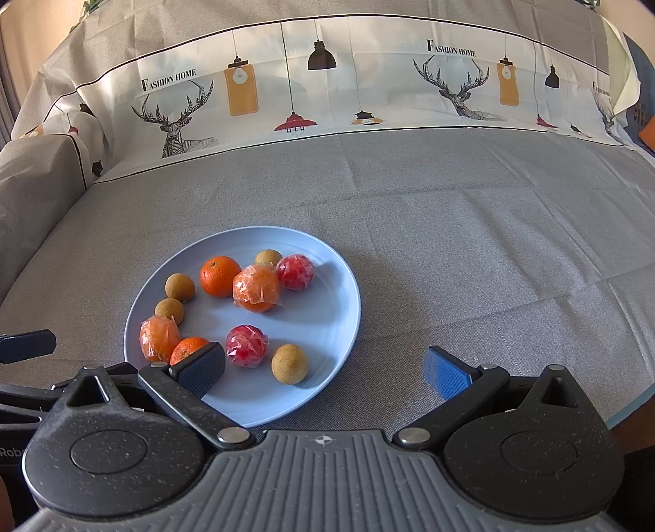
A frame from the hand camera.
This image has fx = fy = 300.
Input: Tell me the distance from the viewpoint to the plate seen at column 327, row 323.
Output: about 23.6 centimeters
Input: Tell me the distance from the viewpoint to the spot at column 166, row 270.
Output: about 26.5 centimeters
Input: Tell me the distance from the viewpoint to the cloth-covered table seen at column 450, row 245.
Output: about 29.1 centimeters
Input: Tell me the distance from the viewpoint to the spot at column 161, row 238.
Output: about 34.3 centimeters
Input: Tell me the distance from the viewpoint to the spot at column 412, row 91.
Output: about 54.3 centimeters
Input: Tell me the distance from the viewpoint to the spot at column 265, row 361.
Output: about 21.8 centimeters
